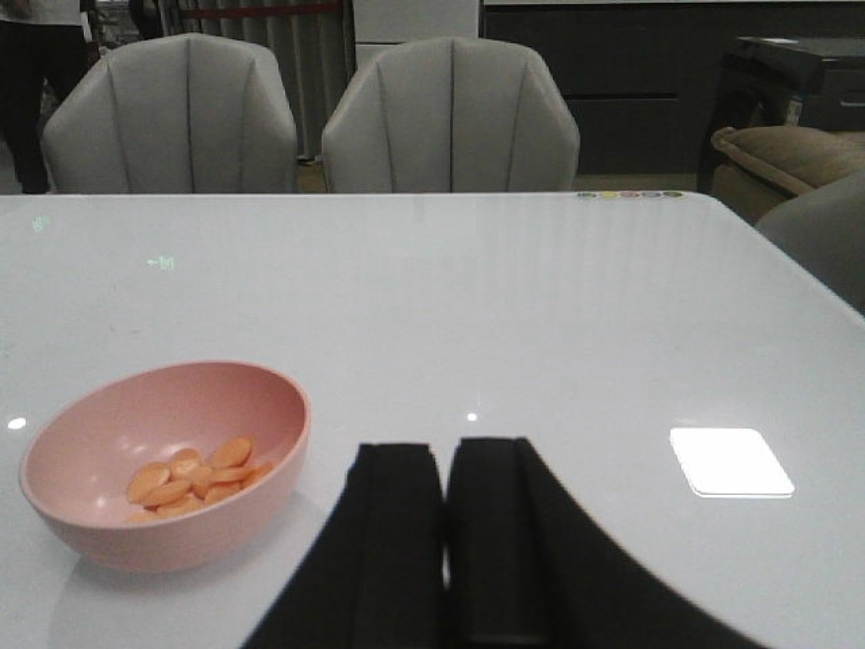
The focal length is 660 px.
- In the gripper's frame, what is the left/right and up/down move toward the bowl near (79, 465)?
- 6.9 in to the left, then 4.6 in down
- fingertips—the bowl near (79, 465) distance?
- 11.0 in
